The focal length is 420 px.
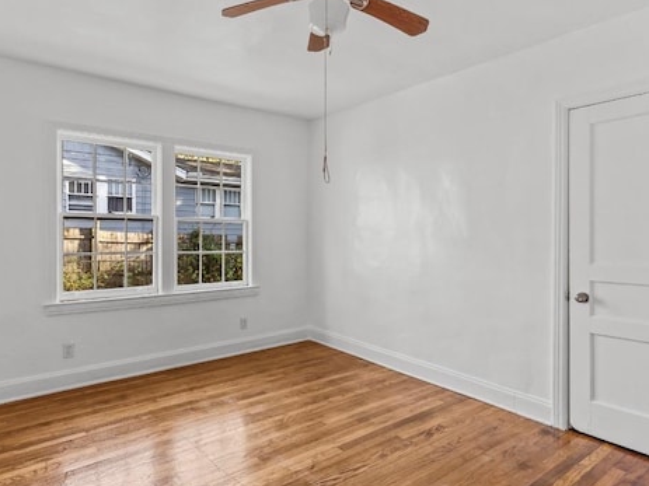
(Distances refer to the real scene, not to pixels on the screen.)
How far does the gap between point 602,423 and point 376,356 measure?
1949 mm

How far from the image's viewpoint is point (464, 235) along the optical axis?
12.1ft

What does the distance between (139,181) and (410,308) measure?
9.51 feet

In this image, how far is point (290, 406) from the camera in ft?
10.7

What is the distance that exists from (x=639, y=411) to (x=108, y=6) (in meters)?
4.10

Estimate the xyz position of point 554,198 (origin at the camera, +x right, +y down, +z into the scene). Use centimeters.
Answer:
(159, -31, 312)

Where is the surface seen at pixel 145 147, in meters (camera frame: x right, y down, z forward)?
(-1.76, -0.93, 3.95)

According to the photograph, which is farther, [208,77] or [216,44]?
[208,77]

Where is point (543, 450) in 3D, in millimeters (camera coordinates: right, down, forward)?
(1346, 1294, 2748)

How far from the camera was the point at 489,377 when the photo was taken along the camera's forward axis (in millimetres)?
3488

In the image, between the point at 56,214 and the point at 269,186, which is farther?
the point at 269,186

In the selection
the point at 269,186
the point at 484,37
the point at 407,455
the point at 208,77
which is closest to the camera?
the point at 407,455

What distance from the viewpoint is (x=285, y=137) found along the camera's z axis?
16.4 feet

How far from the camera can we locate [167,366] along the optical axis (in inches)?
157

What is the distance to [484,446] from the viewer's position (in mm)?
2775

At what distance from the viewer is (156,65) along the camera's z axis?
3344mm

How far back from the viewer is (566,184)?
3.08 meters

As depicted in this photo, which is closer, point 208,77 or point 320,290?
point 208,77

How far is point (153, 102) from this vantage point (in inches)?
154

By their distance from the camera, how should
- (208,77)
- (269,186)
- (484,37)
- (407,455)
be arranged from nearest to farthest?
(407,455), (484,37), (208,77), (269,186)

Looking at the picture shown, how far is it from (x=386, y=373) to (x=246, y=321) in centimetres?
161

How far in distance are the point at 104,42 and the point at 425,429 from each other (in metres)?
3.58

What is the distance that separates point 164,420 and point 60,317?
1362 millimetres
